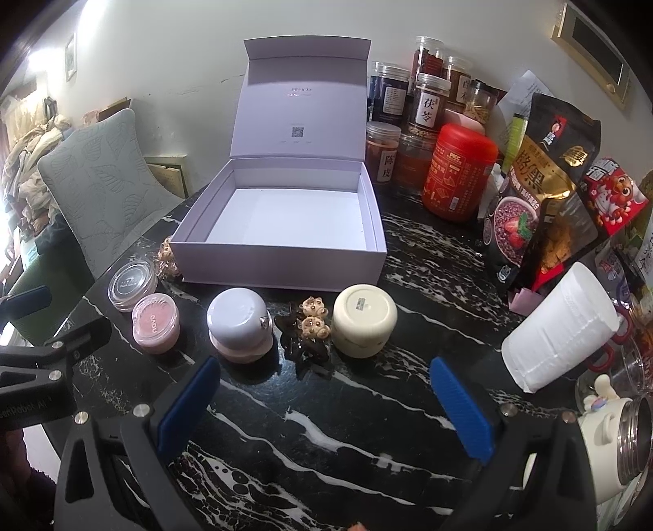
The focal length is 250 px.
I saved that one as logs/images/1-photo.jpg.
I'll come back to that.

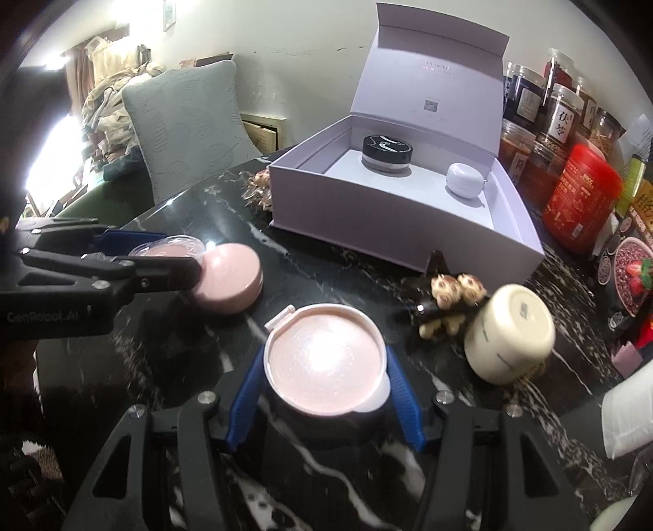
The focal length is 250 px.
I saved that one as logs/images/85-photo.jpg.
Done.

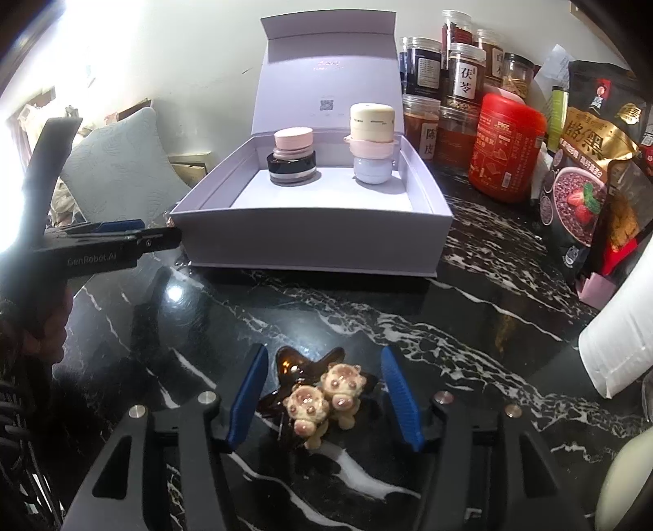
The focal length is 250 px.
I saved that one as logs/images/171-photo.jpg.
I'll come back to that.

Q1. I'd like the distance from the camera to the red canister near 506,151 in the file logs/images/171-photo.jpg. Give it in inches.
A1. About 9.1 inches

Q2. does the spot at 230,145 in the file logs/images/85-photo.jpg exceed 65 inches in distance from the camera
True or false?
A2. False

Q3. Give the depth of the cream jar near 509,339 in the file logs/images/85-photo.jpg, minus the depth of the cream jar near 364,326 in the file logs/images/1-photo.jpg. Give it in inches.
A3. -3.3 inches

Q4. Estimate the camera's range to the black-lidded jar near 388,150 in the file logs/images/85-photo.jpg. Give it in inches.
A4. About 10.6 inches

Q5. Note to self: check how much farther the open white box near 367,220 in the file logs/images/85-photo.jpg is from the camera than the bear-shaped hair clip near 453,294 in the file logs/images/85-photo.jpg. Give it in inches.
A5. About 1.9 inches

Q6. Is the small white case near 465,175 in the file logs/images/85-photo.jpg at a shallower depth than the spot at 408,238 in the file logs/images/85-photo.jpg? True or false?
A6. False

